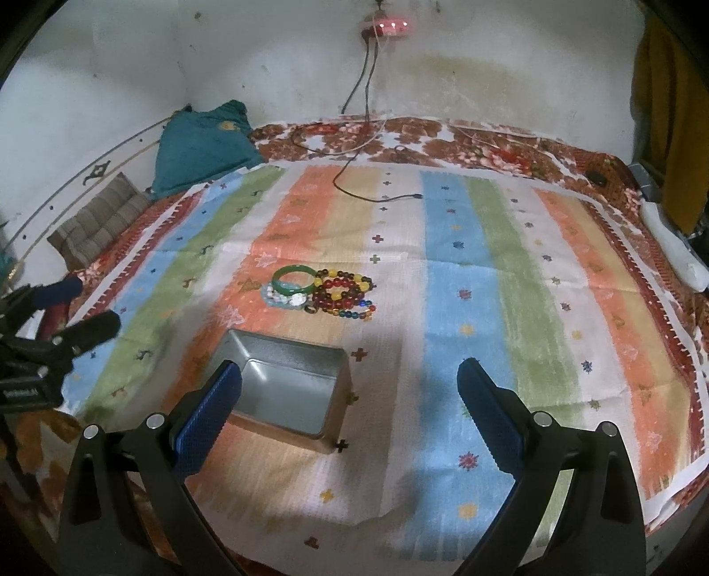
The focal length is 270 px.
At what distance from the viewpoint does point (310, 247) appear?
471 mm

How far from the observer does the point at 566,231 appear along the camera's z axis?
1.572ft

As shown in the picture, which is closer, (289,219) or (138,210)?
(289,219)

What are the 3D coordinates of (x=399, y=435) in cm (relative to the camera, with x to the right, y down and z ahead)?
(4.6, 14.8, 24.6)

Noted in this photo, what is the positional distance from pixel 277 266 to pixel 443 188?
42.9cm

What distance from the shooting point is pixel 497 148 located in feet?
2.419

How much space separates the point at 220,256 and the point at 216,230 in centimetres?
11.0

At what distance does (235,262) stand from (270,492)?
1.222ft

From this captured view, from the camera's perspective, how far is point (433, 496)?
19.6 cm

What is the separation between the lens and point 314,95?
2.889ft

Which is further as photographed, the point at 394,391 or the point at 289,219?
the point at 289,219

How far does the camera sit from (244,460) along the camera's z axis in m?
0.228

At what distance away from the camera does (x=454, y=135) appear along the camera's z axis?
78.8 centimetres

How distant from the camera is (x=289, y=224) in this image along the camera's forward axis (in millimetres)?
525

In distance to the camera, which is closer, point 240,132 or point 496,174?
point 496,174

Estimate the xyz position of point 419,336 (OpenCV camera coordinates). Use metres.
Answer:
(0.082, 0.058, 0.333)

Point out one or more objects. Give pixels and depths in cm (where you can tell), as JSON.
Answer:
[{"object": "open silver tin", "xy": [288, 390], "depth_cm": 28.7}, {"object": "striped cloth", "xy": [451, 266], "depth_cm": 40.5}, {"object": "green bangle", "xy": [293, 280]}]

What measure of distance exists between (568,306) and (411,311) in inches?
10.69
